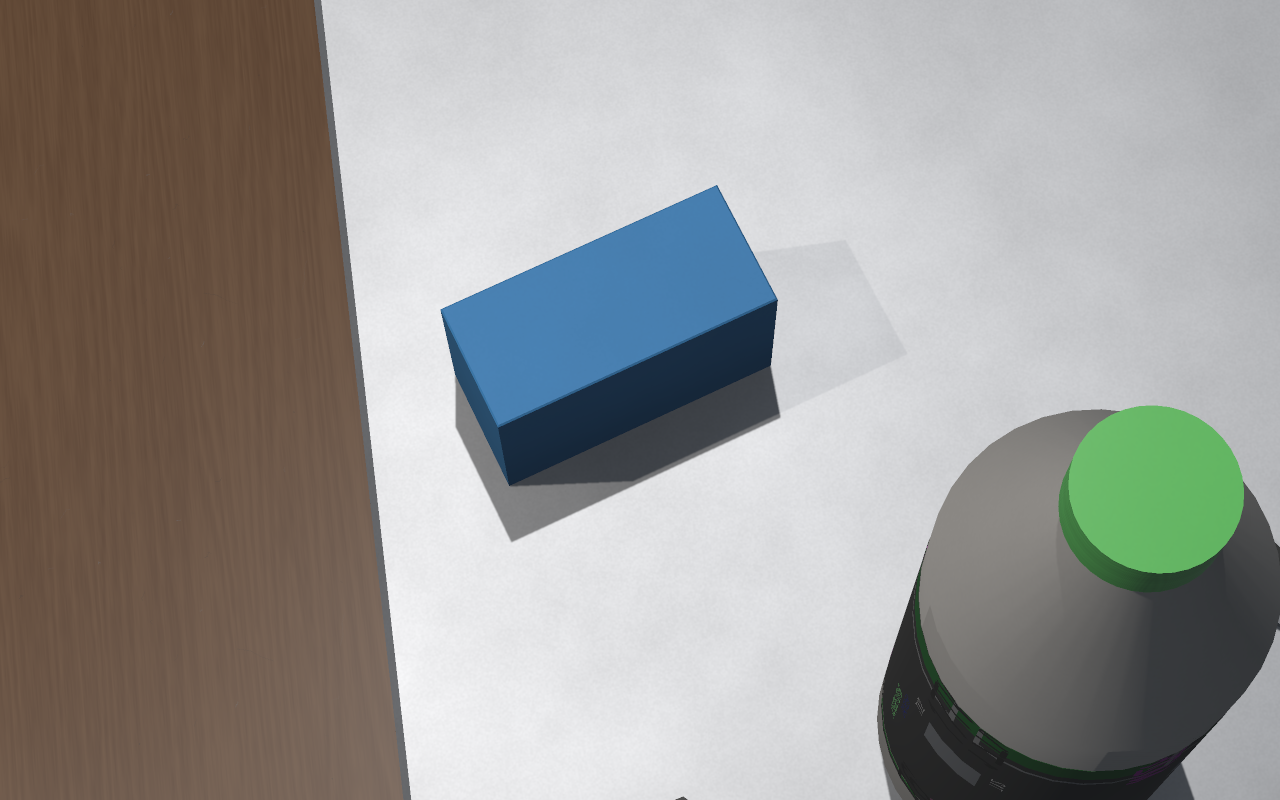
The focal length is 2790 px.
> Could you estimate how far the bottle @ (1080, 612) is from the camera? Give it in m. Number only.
0.499
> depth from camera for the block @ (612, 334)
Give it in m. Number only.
0.644
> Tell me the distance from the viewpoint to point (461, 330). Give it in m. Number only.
0.645
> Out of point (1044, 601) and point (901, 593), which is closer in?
point (1044, 601)
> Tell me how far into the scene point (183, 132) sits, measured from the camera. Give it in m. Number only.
1.383
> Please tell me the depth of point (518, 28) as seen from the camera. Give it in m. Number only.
0.722
